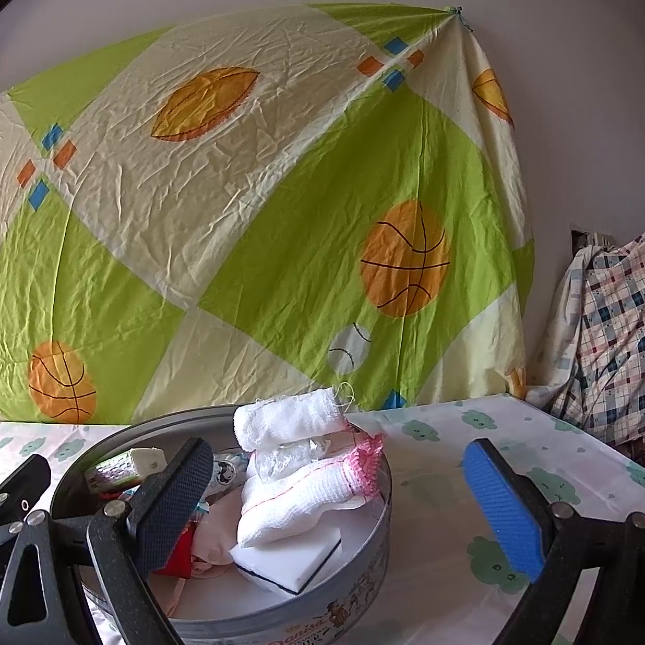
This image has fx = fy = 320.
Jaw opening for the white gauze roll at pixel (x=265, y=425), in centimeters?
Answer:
3.3 cm
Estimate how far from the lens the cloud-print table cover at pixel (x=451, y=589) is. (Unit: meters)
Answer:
Looks like 0.163 m.
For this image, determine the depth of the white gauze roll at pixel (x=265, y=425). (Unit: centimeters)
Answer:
21.7 cm.
